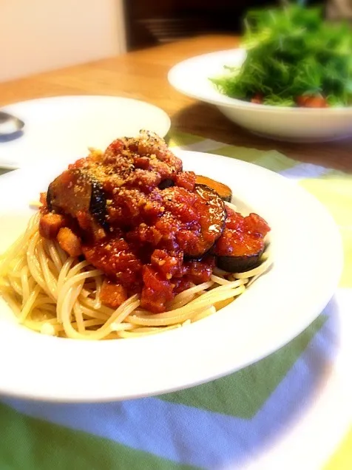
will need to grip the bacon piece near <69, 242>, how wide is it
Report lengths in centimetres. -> Approximately 1.3 cm.
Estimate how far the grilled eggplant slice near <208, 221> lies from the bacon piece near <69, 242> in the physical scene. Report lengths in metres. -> They're about 0.090 m apart.
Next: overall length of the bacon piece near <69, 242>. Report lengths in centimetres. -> close to 2.1 cm
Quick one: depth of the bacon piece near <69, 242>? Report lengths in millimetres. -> Close to 488 mm.
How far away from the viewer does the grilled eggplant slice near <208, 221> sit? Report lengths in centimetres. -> It's about 48.2 cm away.
